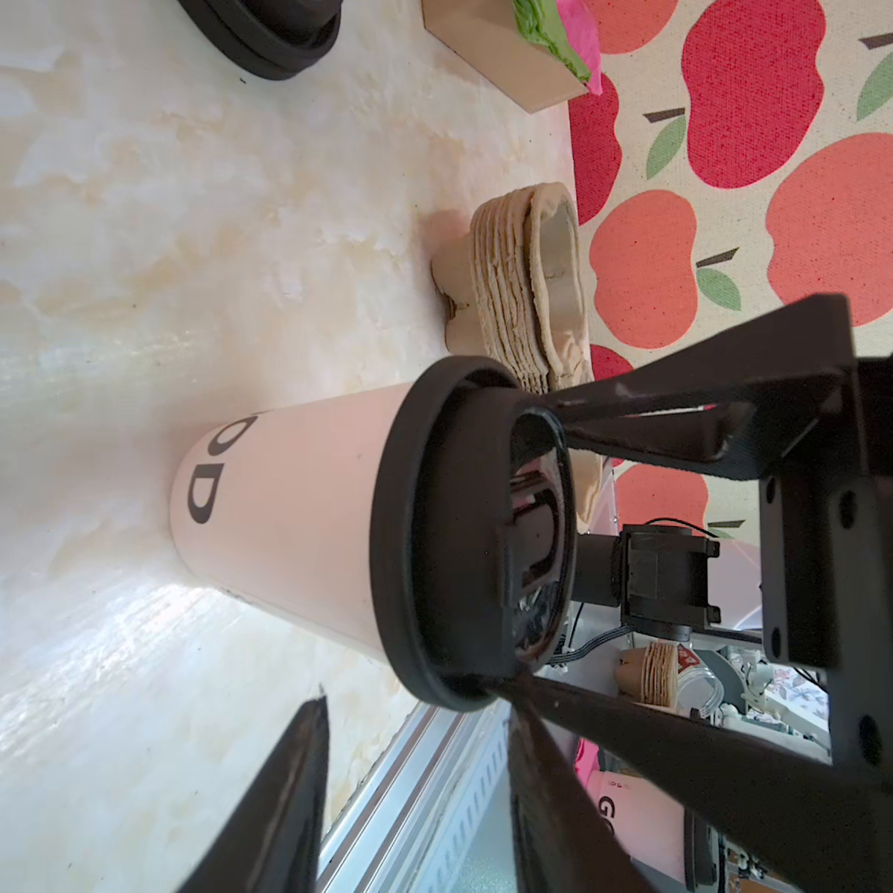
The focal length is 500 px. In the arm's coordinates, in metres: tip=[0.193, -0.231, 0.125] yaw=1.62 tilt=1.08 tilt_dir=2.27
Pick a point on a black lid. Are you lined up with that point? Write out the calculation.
Black lid: pixel (475, 516)
Spot straight below the gripper: (107, 631)
Offset right in the picture: about 0.015 m
Offset up in the picture: about 0.036 m
Picture right, in the arm's axes = (cos(yaw), sin(yaw)) = (cos(1.62), sin(1.62)) = (-0.049, 0.999)
Picture up, in the arm's axes = (-sin(yaw), cos(yaw)) = (-0.999, -0.049)
Move = offset right * picture right + offset up * picture up = 0.015 * (-0.049, 0.999) + 0.036 * (-0.999, -0.049) = (-0.037, 0.013) m
Goal = tip + move = (0.193, -0.231) + (-0.037, 0.013) = (0.156, -0.218) m
Distance to move = sqrt((-0.037)^2 + 0.013^2) = 0.039 m
Lined up (within 0.02 m)? 0.039 >= 0.02, so no
